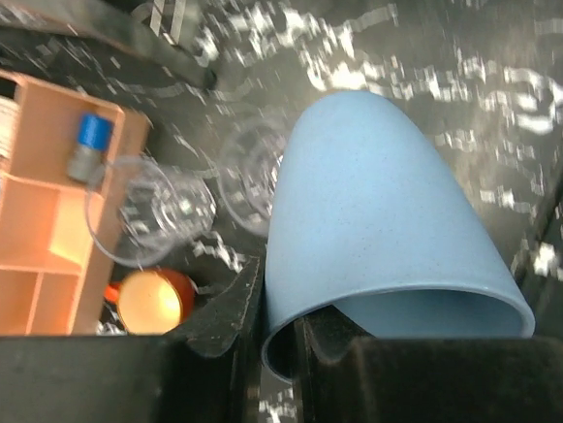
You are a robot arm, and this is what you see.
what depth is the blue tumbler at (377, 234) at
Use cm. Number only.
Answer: 9.8
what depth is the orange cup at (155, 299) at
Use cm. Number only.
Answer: 33.6
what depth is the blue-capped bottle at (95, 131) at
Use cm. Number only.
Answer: 36.5
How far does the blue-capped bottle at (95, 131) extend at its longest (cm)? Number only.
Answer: 6.6
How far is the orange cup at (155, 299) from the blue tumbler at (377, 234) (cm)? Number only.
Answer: 28.1
